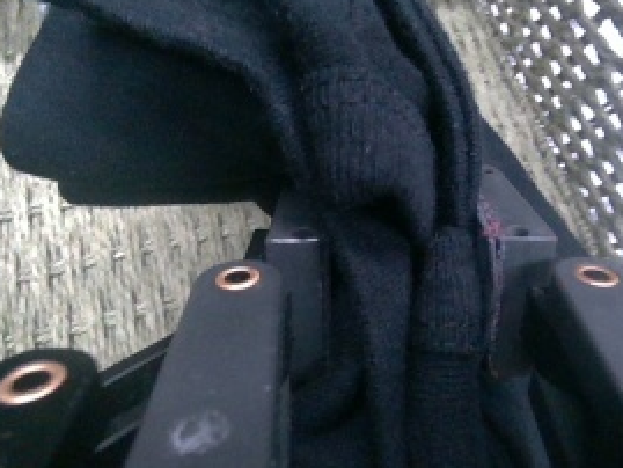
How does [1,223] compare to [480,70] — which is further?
[480,70]

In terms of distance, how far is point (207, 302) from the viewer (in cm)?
7.5

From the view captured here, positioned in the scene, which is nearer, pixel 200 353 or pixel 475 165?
pixel 200 353

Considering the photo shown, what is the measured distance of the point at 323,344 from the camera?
0.089m

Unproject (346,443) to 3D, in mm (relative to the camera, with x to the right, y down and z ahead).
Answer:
(6, 36, 87)

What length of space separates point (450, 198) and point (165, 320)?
133 mm

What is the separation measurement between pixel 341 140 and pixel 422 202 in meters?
0.017

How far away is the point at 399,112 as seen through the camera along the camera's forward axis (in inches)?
3.12

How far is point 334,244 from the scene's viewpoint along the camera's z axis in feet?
0.281

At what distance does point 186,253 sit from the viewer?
19.9 cm

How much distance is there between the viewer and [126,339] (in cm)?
18.5

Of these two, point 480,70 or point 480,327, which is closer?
point 480,327

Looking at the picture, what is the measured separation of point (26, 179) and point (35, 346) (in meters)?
0.067

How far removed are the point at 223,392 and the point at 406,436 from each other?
41 mm

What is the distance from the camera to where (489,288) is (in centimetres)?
8.4

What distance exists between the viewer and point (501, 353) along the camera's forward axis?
86mm

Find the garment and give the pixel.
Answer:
[163, 105]

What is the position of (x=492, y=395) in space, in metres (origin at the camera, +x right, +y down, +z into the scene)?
(0.032, 0.029, 0.087)
